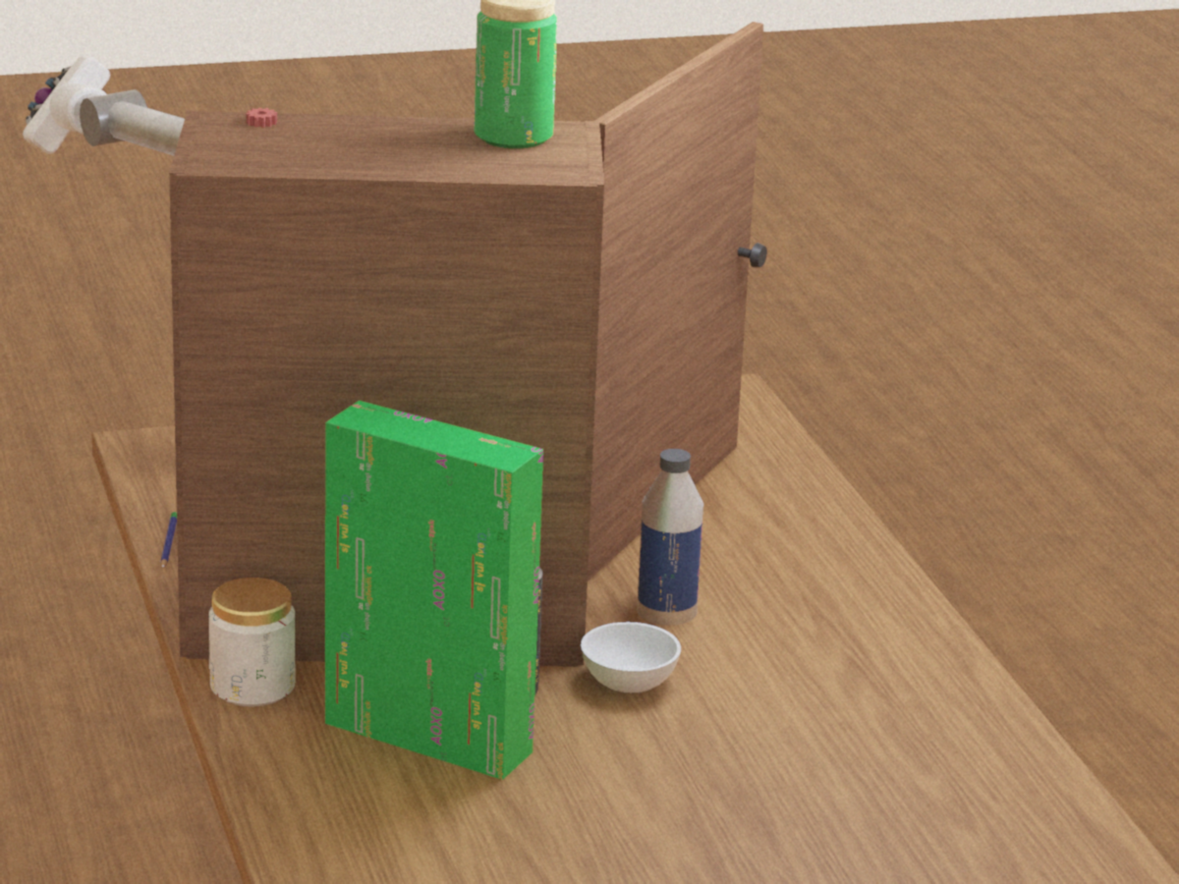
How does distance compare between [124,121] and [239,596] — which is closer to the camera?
[239,596]

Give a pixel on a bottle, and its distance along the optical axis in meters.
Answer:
[670, 544], 3.052 meters

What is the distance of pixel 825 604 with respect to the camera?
10.313ft

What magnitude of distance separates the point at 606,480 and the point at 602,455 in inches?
1.42

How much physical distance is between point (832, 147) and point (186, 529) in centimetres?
440.5

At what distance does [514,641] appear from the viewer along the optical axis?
2763 millimetres

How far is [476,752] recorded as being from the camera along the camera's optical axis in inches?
110.79

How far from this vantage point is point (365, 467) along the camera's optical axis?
108.38 inches

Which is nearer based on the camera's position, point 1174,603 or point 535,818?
point 535,818

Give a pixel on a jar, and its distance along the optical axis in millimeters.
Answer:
(252, 641), 2878 millimeters

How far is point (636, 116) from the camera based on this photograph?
300.9 cm

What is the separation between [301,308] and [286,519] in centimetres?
21.8

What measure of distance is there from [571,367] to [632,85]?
471.5cm

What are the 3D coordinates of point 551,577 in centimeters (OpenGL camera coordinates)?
(-3.6, -13.0, -296.4)

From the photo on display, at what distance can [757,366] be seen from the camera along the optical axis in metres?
6.000

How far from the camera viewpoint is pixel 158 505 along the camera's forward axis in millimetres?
3290

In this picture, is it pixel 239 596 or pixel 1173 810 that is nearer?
pixel 239 596

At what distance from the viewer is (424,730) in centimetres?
283.3

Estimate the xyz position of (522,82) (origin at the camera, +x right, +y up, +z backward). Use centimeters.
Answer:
(-6.2, 33.3, -284.1)
